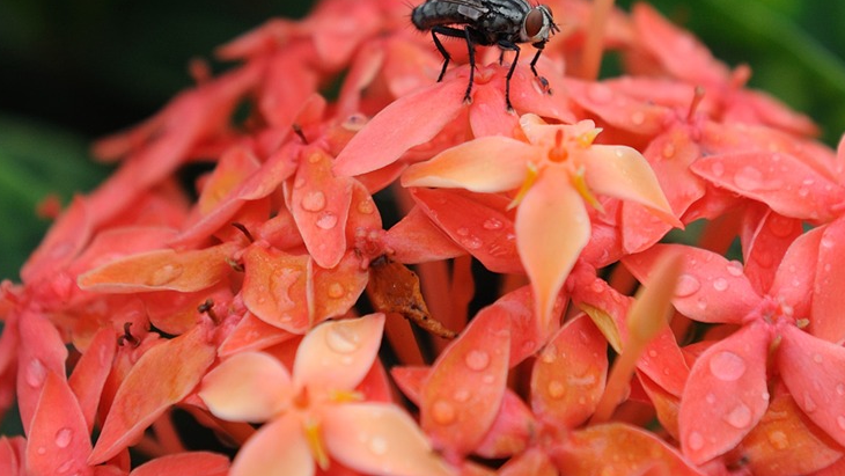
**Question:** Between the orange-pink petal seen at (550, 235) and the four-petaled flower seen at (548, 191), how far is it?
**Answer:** 0.003 meters.

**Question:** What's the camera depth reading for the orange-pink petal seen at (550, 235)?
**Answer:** 0.117 meters.

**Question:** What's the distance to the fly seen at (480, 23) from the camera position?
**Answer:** 0.131 meters.

